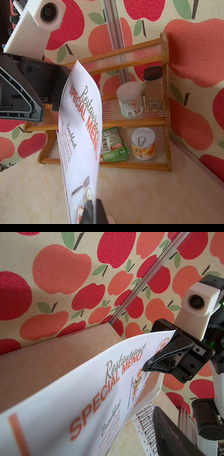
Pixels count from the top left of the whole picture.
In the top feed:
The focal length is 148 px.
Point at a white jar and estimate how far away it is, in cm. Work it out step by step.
Location: (130, 100)
Endpoints: (127, 82), (135, 116)
Span in pixels = √((135 - 127)² + (116 - 82)²) = 35 px
Physical span ≈ 9.3 cm
Distance = focal length × physical span / span in pixels = 148 × 9.3 / 35 = 39.3 cm
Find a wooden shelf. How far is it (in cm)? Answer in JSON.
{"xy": [130, 123], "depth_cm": 40.3}
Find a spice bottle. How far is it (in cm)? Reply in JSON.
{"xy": [152, 92], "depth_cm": 37.1}
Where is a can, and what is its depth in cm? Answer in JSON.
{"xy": [142, 143], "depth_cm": 44.3}
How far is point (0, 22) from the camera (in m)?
0.18
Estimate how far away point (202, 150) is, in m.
0.43
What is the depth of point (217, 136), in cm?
36.5
